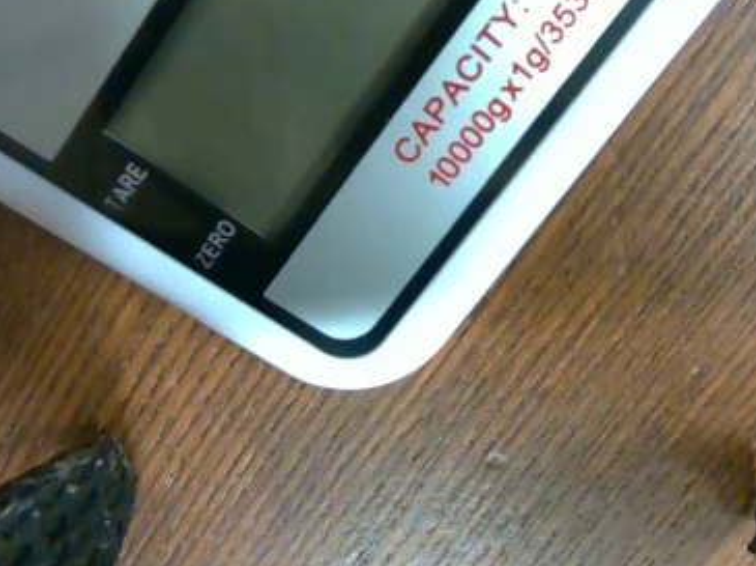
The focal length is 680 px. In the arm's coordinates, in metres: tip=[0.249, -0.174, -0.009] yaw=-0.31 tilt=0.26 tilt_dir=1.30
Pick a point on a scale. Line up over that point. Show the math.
Scale: at (286, 77)
Spot straight below the gripper: (451, 470)
Error right in the image ≈ -0.017 m
Error up in the image ≈ 0.056 m
Image right, in the arm's axes = (cos(yaw), sin(yaw)) = (cos(-0.31), sin(-0.31)) = (0.952, -0.305)
Image up, in the arm's axes = (-sin(yaw), cos(yaw)) = (0.305, 0.952)
Move = error right × image right + error up × image up = -0.017 × (0.952, -0.305) + 0.056 × (0.305, 0.952) = (0.001, 0.058) m
Target = tip + move = (0.249, -0.174) + (0.001, 0.058) = (0.250, -0.116) m
Length of the move = √(0.001² + 0.058²) = 0.058 m
Lined up already (within 0.02 m)? 0.058 ≥ 0.02, so no
